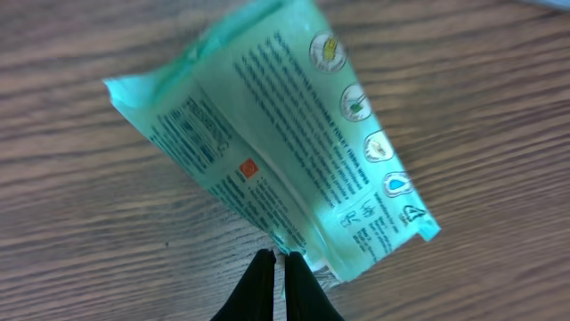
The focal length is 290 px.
Prompt: Out of pixel <59, 306> and pixel <256, 53>, which is closer in? Tell me briefly.
Response: Closer: pixel <256, 53>

Prompt: Range to pixel <143, 294> (centimetres)? Tell me briefly.
Response: Approximately 14.2 cm.

Prompt: From where this photo was taken, how far away is pixel <486, 57> (centimetres)? Tell me briefly.
Response: The depth is 12.2 cm.

